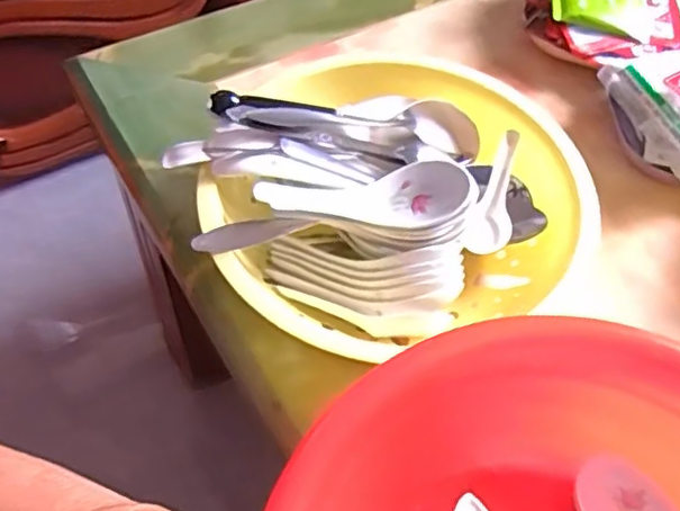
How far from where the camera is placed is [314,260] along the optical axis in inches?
18.34

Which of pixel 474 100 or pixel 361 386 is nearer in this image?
pixel 361 386

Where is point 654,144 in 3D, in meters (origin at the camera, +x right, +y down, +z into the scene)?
(0.240, -0.085, 0.537)

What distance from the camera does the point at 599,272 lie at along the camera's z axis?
50.9cm

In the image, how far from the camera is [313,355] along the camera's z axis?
0.450 m

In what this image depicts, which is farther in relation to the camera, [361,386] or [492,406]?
[492,406]

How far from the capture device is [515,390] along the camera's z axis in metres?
0.388

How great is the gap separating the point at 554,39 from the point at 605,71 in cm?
5.8

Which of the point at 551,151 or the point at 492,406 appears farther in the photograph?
the point at 551,151

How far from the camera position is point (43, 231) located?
108.4cm

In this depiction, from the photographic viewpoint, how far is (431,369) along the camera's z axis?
0.362 metres

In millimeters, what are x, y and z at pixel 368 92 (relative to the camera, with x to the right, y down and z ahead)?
(21, -122, 527)

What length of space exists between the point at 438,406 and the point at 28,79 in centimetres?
86.8

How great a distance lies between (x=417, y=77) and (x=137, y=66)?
0.252 metres

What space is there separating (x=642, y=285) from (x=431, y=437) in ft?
0.709

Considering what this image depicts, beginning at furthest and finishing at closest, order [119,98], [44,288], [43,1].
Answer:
[44,288] → [43,1] → [119,98]

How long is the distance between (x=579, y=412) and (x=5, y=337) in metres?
0.893

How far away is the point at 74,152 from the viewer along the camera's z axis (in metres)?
1.122

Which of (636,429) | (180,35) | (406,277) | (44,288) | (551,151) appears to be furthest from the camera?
(44,288)

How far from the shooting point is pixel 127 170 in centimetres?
55.4

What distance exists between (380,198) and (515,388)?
14.5 cm

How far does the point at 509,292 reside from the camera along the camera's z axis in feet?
1.542

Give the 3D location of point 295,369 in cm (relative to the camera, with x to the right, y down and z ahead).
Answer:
(-2.9, 7.3, 44.9)
